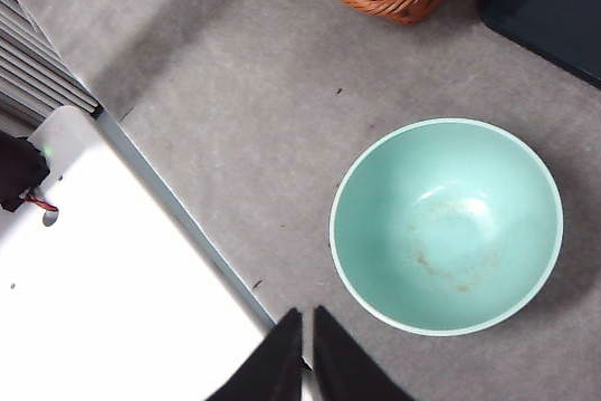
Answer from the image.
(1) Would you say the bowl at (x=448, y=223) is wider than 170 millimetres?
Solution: No.
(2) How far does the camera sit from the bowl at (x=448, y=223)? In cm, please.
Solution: 31.8 centimetres.
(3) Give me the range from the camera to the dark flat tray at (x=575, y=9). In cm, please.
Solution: 32.8 centimetres.
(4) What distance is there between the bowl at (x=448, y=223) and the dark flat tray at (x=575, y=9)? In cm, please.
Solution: 16.3 centimetres.
